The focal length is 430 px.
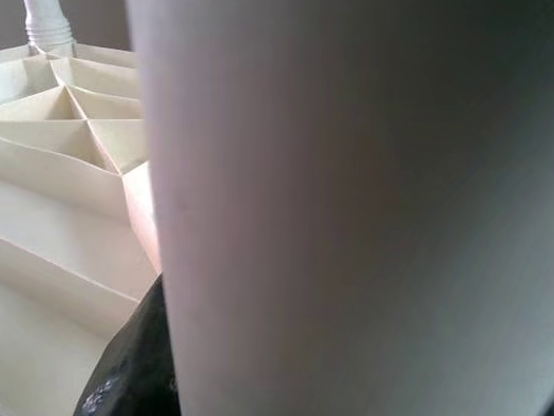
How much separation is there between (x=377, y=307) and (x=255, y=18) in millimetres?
34

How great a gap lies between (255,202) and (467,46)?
2.5 cm

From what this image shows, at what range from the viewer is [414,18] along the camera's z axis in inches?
1.51

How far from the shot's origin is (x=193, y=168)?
0.164ft

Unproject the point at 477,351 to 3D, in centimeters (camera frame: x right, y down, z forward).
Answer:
(2.5, 1.8, 5.5)

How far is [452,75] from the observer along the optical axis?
1.58 inches

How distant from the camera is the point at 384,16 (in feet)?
0.127

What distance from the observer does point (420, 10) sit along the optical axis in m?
0.038

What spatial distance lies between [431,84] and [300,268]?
0.024m

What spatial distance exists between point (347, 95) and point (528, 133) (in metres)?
0.018

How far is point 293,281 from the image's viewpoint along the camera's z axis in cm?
5.1

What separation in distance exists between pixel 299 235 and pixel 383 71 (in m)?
0.019

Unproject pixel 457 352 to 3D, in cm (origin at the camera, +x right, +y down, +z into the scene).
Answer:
(2.3, 1.8, 5.4)

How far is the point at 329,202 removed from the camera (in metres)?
0.046

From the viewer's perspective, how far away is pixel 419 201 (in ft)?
0.149

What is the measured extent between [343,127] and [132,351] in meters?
0.043

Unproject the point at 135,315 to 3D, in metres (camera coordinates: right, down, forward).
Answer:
(-0.023, 0.017, 0.069)

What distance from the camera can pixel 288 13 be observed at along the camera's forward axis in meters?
0.040
